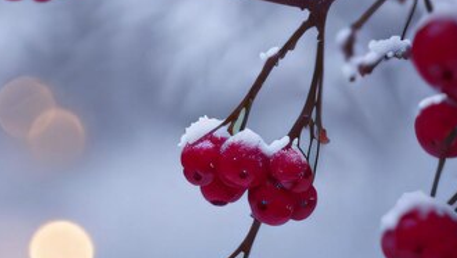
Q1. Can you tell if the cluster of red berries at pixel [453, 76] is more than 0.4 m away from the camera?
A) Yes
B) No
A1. B

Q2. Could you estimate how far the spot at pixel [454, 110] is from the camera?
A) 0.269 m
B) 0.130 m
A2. A

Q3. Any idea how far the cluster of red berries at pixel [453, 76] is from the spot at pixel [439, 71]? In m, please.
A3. 0.003 m

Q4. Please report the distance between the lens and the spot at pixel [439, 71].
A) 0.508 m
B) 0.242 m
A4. B

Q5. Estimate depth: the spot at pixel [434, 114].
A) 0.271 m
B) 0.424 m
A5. A

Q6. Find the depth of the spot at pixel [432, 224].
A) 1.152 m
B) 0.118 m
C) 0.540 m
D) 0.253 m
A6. D

